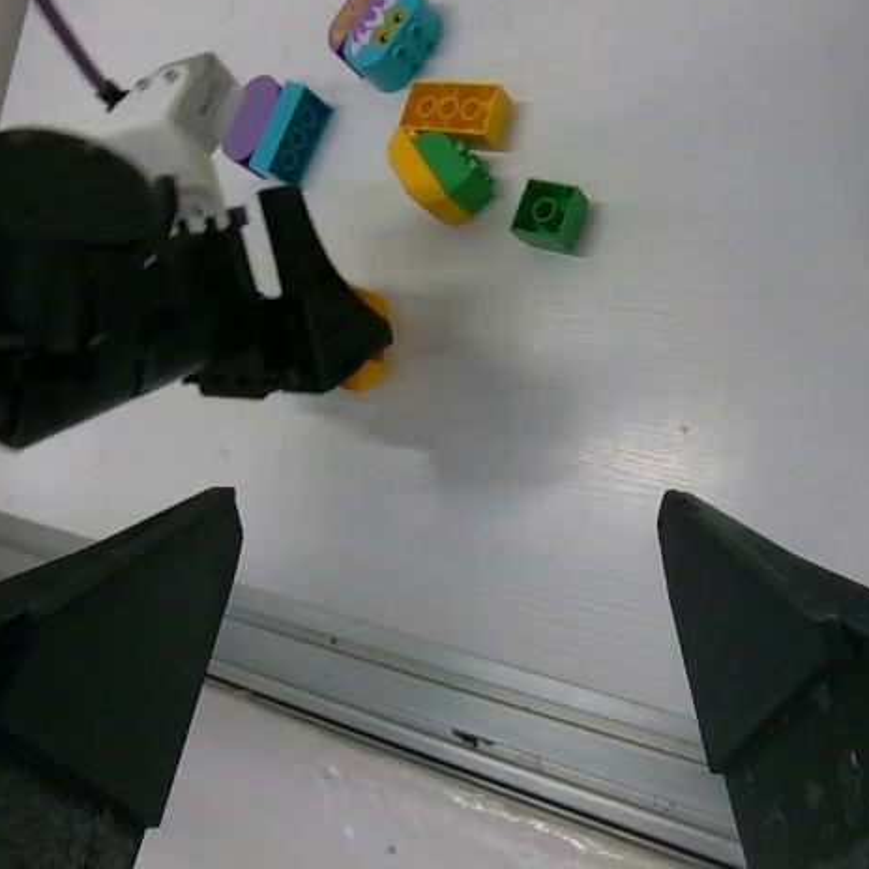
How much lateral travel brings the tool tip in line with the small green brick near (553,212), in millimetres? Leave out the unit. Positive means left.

-46

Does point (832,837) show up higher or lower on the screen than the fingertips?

lower

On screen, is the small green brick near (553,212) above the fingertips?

yes

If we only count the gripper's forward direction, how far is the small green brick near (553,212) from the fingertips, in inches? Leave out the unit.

10.1

